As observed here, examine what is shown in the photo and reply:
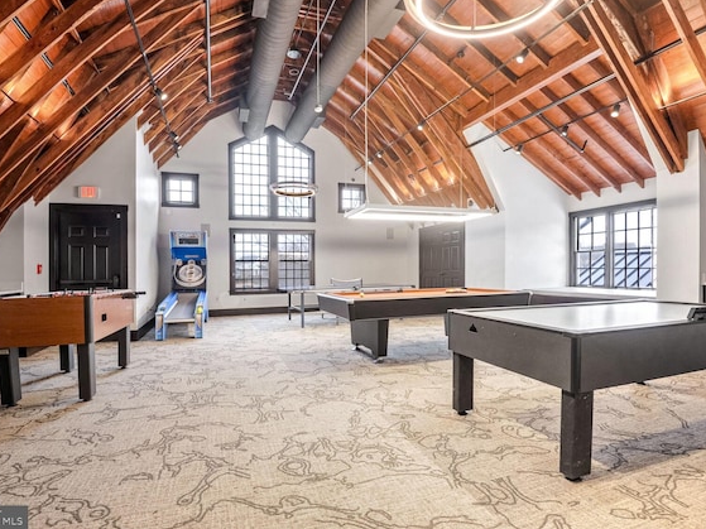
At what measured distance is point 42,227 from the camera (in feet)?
21.9

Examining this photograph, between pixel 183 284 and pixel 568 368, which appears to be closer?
pixel 568 368

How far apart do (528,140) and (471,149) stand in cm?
122

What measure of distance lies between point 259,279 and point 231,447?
28.5ft

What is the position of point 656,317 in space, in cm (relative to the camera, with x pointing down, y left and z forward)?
(43, -245, 321)

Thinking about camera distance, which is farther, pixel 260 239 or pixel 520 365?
pixel 260 239

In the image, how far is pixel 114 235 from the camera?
7012mm

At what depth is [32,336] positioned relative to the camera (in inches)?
145

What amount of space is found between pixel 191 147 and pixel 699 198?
11.0m

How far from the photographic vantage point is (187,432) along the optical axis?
3.18m

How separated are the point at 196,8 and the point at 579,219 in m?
9.01

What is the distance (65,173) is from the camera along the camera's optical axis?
6.68 m

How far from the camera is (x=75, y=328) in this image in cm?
378

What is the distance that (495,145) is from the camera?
8854 mm

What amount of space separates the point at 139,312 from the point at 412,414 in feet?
20.4

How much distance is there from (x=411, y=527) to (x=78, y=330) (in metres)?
3.57

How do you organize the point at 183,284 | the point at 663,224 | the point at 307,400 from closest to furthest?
the point at 307,400 < the point at 663,224 < the point at 183,284

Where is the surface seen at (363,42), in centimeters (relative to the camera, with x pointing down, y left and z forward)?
(-333, -15, 585)

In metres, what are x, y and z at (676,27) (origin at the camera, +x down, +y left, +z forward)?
(-2.77, -3.77, 4.63)

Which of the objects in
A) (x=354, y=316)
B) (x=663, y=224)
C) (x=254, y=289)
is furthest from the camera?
(x=254, y=289)

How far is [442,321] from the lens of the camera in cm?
964

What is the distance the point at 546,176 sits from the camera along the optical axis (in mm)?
9297

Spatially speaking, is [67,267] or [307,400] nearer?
[307,400]
